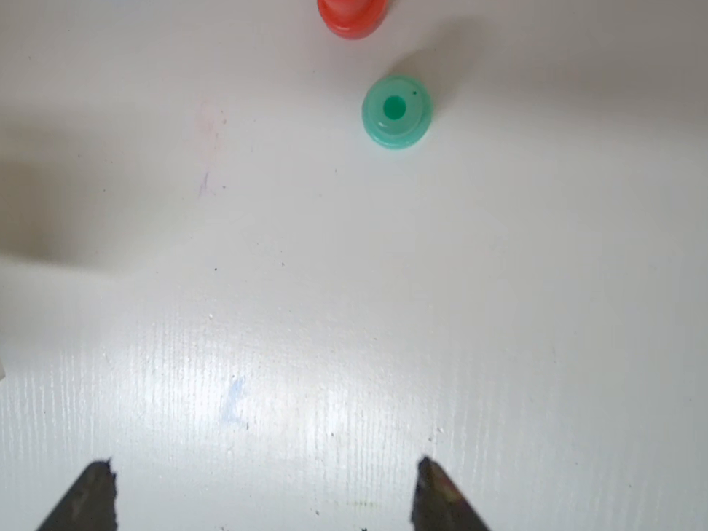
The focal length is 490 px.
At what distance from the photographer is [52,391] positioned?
24.2cm

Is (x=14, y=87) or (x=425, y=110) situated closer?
(x=425, y=110)

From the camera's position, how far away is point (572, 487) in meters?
0.23

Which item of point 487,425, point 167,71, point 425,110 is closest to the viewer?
point 425,110

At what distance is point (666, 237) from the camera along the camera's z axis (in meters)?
0.21

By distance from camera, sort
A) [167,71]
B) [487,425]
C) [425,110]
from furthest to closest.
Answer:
[487,425], [167,71], [425,110]

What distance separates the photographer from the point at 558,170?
0.667 ft

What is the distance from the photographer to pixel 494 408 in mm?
225

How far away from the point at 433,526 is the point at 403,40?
164 mm

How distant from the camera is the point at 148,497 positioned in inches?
9.81

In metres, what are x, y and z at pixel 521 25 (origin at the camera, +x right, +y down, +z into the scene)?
(0.062, -0.086, 0.193)

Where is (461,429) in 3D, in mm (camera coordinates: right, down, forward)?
(43, 63, 228)

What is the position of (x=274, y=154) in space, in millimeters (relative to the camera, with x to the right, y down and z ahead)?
(-36, -46, 209)

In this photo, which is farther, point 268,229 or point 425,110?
point 268,229

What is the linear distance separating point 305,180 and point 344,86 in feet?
0.13

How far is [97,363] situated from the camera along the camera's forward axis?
0.24 meters

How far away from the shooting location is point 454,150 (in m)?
0.20

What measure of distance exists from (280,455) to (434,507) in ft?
0.53

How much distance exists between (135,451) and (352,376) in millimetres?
120

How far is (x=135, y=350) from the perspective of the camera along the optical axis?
0.23 meters

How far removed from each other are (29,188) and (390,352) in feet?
0.63

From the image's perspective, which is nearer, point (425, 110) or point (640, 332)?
point (425, 110)

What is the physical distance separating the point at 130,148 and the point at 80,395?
125 millimetres
